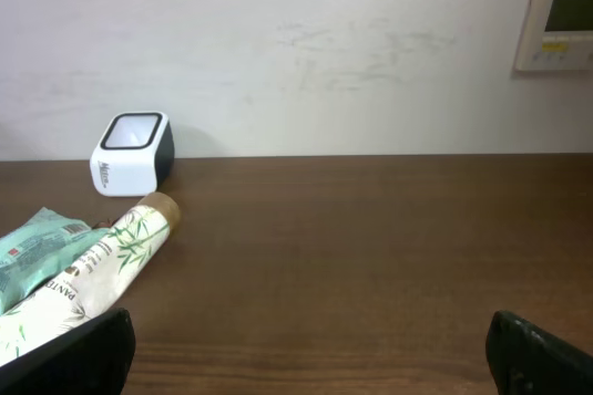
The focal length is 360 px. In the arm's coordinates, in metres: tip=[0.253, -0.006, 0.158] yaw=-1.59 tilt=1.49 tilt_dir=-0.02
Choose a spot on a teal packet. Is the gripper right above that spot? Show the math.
Teal packet: at (2, 271)
Where the gripper would land: below the image
Gap right in the image ~ -0.248 m
Gap up in the image ~ 0.152 m
Image right, in the arm's axes = (cos(yaw), sin(yaw)) = (cos(-1.59), sin(-1.59)) = (-0.019, -1.000)
Image up, in the arm's axes = (-sin(yaw), cos(yaw)) = (1.000, -0.019)
Move = gap right * image right + gap up * image up = -0.248 * (-0.019, -1.000) + 0.152 * (1.000, -0.019) = (0.157, 0.245) m
New position = tip + move = (0.253, -0.006) + (0.157, 0.245) = (0.410, 0.239) m
Length of the move = sqrt(0.157**2 + 0.245**2) = 0.291 m
Lined up (within 0.02 m)? 0.291 >= 0.02, so no
